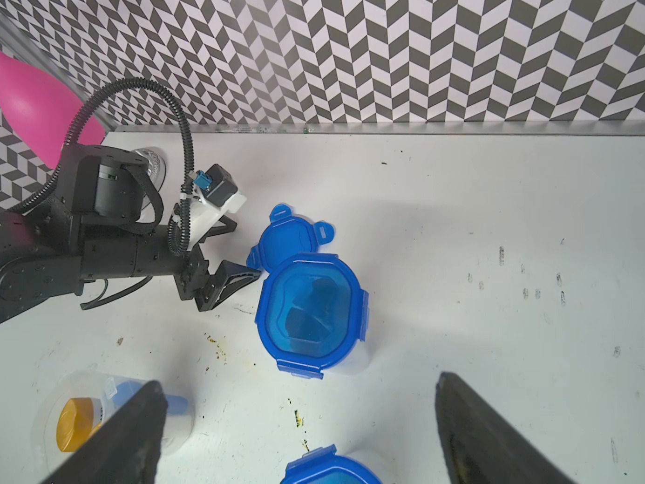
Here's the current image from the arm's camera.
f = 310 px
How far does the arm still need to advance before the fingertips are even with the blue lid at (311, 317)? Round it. 12 centimetres
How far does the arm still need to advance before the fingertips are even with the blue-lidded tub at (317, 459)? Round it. 5 centimetres
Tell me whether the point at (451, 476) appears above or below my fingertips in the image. below
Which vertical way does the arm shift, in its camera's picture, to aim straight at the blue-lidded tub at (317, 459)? down
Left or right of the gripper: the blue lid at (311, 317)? right
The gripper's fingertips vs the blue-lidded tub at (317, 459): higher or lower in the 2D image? higher
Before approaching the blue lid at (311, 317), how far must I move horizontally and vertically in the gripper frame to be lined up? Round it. 2 centimetres to the right, 8 centimetres down
